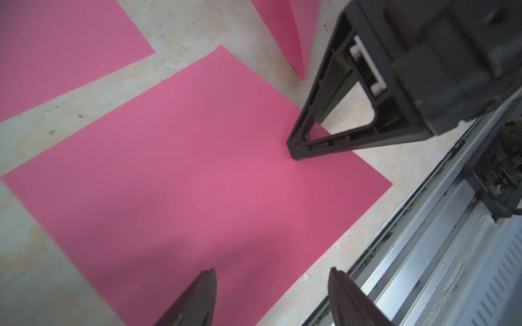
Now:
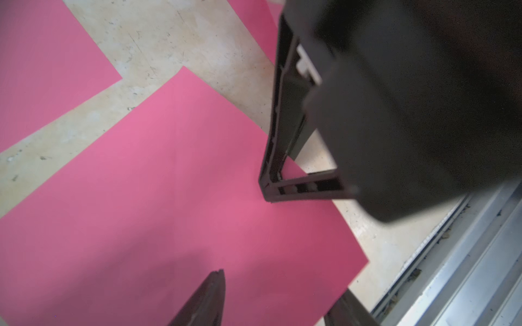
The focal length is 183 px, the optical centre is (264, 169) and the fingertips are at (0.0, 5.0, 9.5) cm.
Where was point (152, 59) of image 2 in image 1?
[183, 39]
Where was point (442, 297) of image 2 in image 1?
[405, 252]
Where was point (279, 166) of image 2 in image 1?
[309, 129]
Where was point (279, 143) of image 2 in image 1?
[315, 108]
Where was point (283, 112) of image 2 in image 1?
[325, 84]
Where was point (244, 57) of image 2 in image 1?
[263, 50]
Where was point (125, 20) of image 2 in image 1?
[157, 0]
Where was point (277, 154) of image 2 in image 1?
[311, 118]
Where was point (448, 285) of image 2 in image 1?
[409, 243]
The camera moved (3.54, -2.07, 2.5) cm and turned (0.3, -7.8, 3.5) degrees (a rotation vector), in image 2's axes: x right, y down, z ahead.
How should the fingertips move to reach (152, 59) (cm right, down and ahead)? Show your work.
Same point in image 1: (183, 39)
Lens distortion: small
Corrected for the turn = (183, 39) rotated by (-0.3, 7.8, -3.5) degrees = (204, 51)
Parallax in x = 204 - 152 = 52 px
Pixels from centre = 204 - 264 = -60 px
Depth = (focal length × move right - pixels from centre × move ahead) / parallax = (183 × 3.54 - (-60) × 2.5) / 52 = (647.82 - (-150)) / 52 = 797.82 / 52 = 15.3 cm
Right of the camera ≈ -9.5 cm
Down from the camera ≈ -8.7 cm
Offset = (right, down, depth) - fingertips = (-9.5, -8.7, 15.3) - (0.0, 5.0, 9.5) = (-9.5, -13.7, 5.8) cm
Would closing now pinch that exact spot? no
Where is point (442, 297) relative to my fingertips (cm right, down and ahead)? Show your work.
Same point in image 1: (405, 252)
Lens distortion: small
Corrected for the turn = (405, 252) rotated by (-0.3, 7.8, -3.5) degrees = (456, 253)
Parallax in y = 253 - 297 = -44 px
Pixels from centre = 253 - 169 = 84 px
Depth = (focal length × move down - pixels from centre × move ahead) / parallax = (183 × (-2.07) - 84 × 2.5) / (-44) = (-378.81 - 210) / (-44) = -588.81 / (-44) = 13.4 cm
Right of the camera ≈ 13.1 cm
Down from the camera ≈ 8.8 cm
Offset = (right, down, depth) - fingertips = (13.1, 8.8, 13.4) - (0.0, 5.0, 9.5) = (13.1, 3.8, 3.9) cm
Would closing now pinch that exact spot? no
